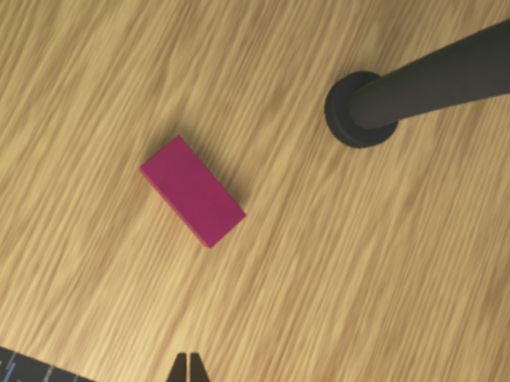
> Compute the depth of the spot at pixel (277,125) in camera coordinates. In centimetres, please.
46.9
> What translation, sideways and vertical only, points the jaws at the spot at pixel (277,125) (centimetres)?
10.2 right; 5.2 up
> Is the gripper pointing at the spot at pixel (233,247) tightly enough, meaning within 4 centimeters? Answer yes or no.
No
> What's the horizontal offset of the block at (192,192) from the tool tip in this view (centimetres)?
0.3 right
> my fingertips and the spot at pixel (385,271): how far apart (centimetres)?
40.6
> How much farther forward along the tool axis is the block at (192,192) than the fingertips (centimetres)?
27.1
